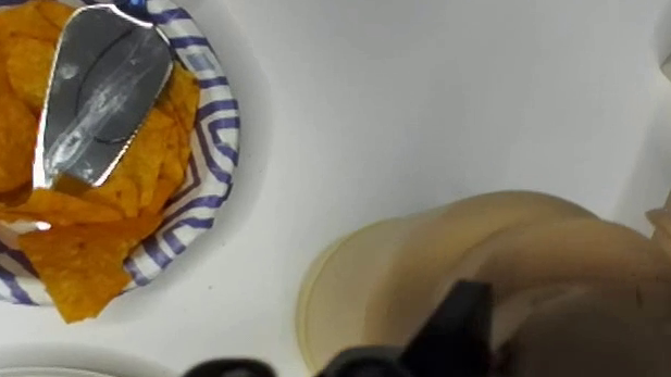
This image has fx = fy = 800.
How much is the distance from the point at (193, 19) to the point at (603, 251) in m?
The distance of the point at (193, 19) from the point at (603, 251) is about 0.259 m.
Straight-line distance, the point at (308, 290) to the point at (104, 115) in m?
As the crow flies, the point at (308, 290) to the point at (104, 115) is 0.124 m.
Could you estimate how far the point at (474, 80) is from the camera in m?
Looking through the camera, the point at (474, 80) is about 0.424 m away.
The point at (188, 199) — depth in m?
Seen from the camera, the point at (188, 199) lies at a depth of 0.379 m.
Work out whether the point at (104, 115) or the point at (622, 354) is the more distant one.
Comparing the point at (622, 354) and the point at (104, 115), the more distant object is the point at (104, 115).
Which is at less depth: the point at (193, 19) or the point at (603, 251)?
When the point at (193, 19) and the point at (603, 251) are compared by distance to the camera, the closer is the point at (603, 251).
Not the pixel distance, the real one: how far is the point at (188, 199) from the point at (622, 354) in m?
Straight-line distance, the point at (188, 199) to the point at (622, 354): 0.255 m.
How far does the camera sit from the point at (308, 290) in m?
Seen from the camera, the point at (308, 290) lies at a depth of 0.394 m.
